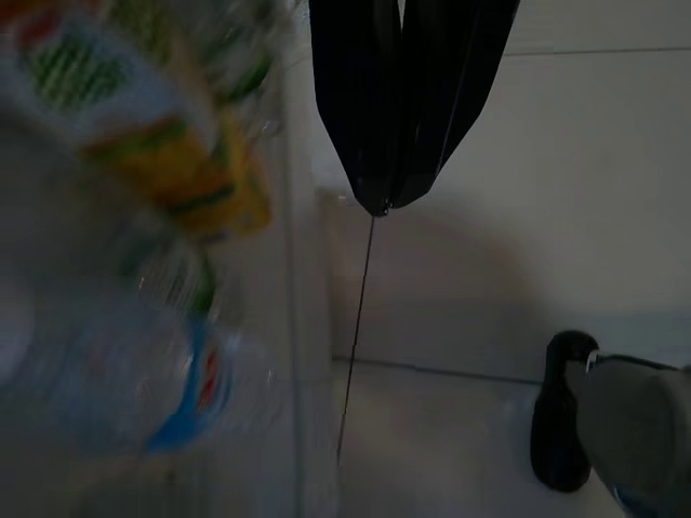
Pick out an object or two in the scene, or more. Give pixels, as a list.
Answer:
- yellow-green carton [185, 161]

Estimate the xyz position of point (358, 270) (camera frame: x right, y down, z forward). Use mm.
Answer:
(19, 17, 651)

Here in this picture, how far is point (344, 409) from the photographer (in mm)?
609

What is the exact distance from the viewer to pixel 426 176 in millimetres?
84

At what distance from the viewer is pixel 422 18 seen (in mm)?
65

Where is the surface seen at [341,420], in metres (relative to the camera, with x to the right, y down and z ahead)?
(-0.006, 0.222, 0.604)

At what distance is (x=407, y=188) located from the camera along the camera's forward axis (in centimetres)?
8.8

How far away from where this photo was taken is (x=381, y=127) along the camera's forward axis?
0.073 metres

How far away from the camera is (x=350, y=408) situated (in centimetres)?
60.7

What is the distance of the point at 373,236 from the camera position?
2.177 feet

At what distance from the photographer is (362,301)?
0.642m
